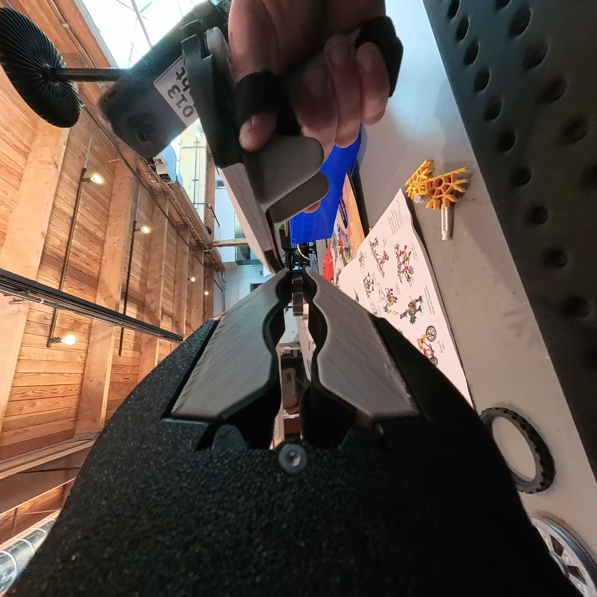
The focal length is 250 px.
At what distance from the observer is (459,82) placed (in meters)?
0.16

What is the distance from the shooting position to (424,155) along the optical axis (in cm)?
22.8

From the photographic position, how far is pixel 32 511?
7.975ft

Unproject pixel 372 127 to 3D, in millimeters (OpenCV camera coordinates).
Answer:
(100, -232, 340)

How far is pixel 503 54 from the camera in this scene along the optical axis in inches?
4.90

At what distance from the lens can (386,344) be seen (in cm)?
8.4

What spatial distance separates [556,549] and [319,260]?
766mm

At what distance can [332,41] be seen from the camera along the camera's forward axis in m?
0.15

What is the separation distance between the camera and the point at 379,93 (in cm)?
15.4

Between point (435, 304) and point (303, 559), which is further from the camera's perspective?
point (435, 304)

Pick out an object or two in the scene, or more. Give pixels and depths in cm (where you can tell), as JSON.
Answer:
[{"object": "black perforated panel", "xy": [533, 129], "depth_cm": 11.2}, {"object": "grey rod", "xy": [447, 224], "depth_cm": 19.7}, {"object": "black tyre ring", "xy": [516, 452]}, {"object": "grey table", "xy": [484, 307], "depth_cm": 17.2}, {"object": "small grey snowflake-shaped connector", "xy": [297, 297], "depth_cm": 13.2}]

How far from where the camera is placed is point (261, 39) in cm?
13.1

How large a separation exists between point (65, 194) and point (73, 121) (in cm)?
253.3

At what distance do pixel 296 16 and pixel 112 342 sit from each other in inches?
164.01

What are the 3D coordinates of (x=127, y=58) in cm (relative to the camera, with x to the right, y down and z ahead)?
(-287.0, -404.2, 421.4)

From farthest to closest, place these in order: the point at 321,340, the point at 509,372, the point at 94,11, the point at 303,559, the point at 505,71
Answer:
the point at 94,11 > the point at 509,372 > the point at 505,71 > the point at 321,340 > the point at 303,559

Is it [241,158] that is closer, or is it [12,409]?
[241,158]

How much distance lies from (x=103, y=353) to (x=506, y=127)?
13.937 feet
